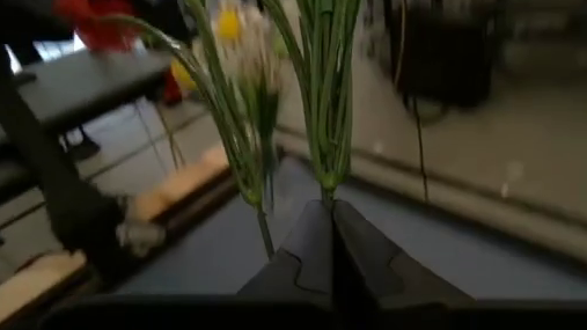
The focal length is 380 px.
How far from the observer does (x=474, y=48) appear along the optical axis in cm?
222.4

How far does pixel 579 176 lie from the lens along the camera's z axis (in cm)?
175.3

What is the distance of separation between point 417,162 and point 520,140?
0.58 metres

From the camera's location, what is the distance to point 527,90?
243.4 cm

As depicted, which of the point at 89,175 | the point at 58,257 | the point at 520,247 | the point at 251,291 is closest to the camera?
the point at 251,291

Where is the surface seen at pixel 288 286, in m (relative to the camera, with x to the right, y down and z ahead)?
(-0.001, 0.019, 0.061)

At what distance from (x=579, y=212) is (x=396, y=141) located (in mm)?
965

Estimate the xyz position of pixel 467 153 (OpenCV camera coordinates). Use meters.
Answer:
(0.951, -0.063, 2.047)

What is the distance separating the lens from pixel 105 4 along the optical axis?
0.774 ft

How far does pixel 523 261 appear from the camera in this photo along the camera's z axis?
486mm

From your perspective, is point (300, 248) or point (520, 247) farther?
point (520, 247)

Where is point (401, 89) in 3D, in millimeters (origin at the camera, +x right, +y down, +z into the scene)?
(746, -521, 2583)

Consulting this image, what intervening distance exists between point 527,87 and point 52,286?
9.178 ft

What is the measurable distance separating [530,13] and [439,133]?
1447mm

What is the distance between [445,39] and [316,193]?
1.98m

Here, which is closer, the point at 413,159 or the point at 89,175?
the point at 413,159

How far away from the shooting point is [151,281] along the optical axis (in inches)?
22.68

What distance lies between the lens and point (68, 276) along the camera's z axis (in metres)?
0.59

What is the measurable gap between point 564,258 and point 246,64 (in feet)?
1.55

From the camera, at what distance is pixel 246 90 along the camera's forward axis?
1.635 feet

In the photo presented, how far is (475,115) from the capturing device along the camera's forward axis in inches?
91.79

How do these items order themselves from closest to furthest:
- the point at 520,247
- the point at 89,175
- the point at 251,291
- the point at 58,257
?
the point at 251,291 < the point at 520,247 < the point at 58,257 < the point at 89,175
